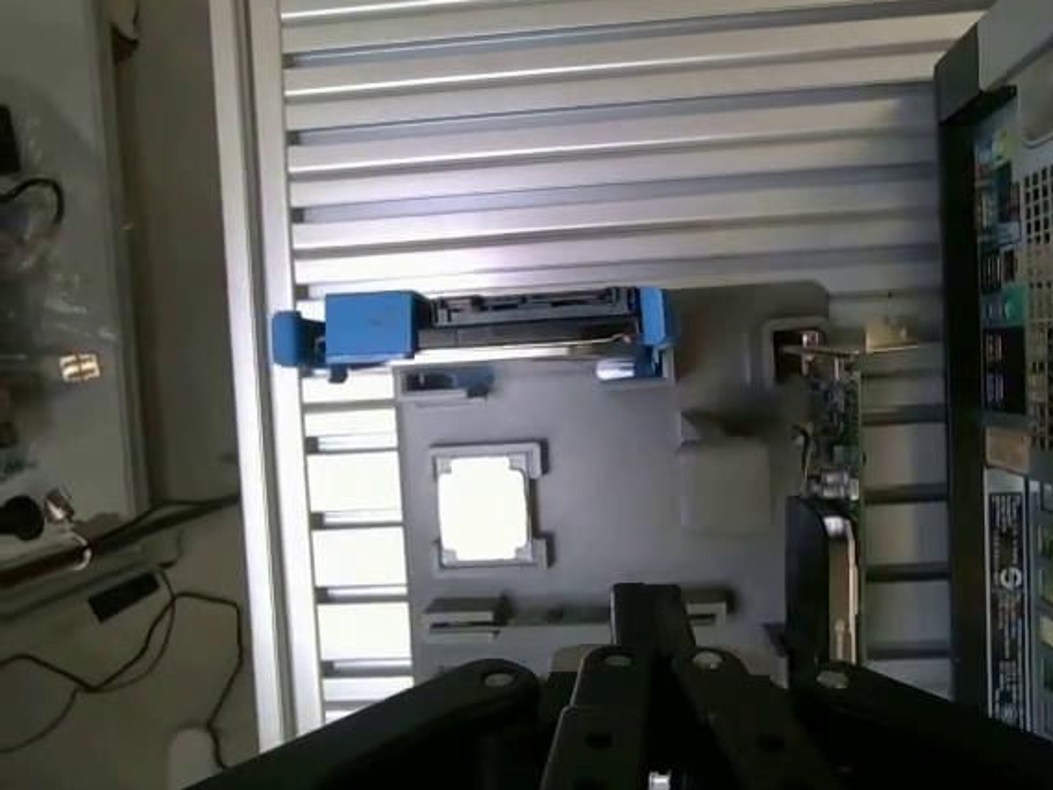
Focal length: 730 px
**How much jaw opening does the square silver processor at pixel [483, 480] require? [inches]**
About 1.8 in.

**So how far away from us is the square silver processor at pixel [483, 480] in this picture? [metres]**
The depth is 0.355 m.

